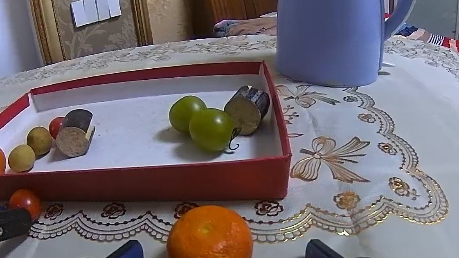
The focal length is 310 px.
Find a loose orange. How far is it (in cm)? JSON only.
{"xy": [210, 247], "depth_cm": 13.3}
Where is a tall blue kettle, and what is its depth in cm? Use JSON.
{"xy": [331, 1], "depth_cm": 30.9}
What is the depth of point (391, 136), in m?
0.252
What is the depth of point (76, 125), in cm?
24.9
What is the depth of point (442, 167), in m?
0.211
